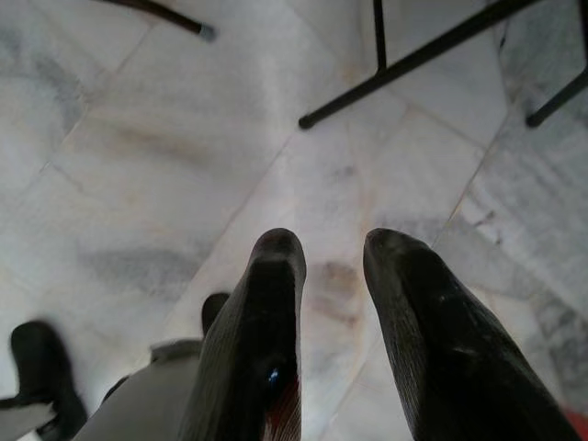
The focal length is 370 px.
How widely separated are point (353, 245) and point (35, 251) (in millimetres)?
542

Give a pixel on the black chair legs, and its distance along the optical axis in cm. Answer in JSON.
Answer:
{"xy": [413, 60], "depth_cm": 46.6}

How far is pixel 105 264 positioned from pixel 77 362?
0.538ft

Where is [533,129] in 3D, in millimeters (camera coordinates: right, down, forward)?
(461, -168, 713)

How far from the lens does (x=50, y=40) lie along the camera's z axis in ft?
2.181

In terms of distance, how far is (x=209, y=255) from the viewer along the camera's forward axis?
637 millimetres

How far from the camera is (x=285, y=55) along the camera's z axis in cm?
68.7

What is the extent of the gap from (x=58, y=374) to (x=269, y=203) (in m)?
0.427

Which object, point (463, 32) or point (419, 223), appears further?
point (419, 223)

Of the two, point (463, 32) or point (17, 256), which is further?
point (17, 256)

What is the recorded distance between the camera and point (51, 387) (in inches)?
21.66

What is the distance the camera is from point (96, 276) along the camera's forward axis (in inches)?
24.48

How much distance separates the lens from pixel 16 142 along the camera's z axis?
64.1 cm

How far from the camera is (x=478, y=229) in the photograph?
680 millimetres

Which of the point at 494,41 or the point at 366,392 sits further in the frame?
the point at 494,41

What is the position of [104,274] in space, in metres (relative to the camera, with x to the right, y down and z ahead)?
(-0.321, 0.098, 0.623)

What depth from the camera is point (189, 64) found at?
67.3 cm

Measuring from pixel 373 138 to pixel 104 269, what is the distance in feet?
1.721
